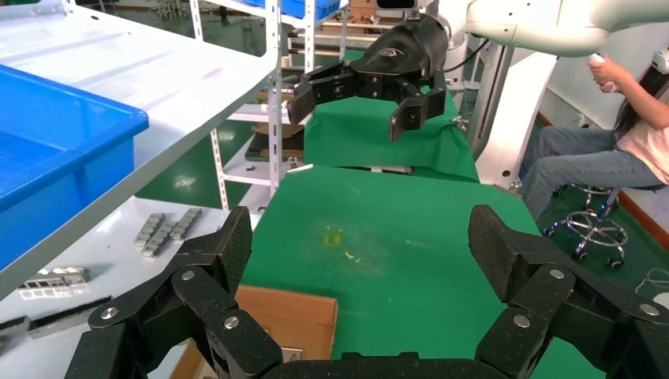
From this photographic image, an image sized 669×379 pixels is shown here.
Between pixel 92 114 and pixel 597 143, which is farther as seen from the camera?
pixel 597 143

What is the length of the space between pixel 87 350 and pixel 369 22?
3.85 meters

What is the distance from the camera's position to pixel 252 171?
6.313 ft

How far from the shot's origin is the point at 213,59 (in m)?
0.74

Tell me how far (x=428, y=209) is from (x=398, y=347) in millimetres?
380

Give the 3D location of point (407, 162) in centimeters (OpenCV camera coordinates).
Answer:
(32.4, -14.1, 154.6)

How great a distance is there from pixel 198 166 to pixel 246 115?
1.07 metres

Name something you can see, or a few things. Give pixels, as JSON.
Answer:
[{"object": "person", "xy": [623, 142]}]

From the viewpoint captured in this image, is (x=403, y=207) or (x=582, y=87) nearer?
(x=403, y=207)

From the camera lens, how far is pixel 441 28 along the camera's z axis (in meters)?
0.43

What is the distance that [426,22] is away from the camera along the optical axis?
420 mm

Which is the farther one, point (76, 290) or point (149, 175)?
point (76, 290)

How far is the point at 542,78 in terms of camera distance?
168.9 centimetres

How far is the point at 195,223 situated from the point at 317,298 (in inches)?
20.85

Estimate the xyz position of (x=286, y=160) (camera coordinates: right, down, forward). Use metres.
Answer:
(-0.277, -0.188, 1.958)

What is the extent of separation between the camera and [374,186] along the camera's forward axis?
0.89 m

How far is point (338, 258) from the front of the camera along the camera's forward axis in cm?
66.8

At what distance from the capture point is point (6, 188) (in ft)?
0.75
